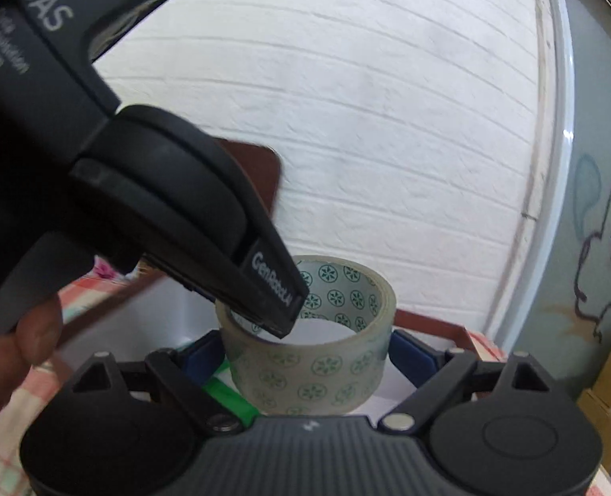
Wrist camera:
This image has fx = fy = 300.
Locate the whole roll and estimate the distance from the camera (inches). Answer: <315, 369>, 4 in
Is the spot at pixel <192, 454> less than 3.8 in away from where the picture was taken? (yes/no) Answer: Yes.
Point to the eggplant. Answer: No eggplant in view, so I can't say.
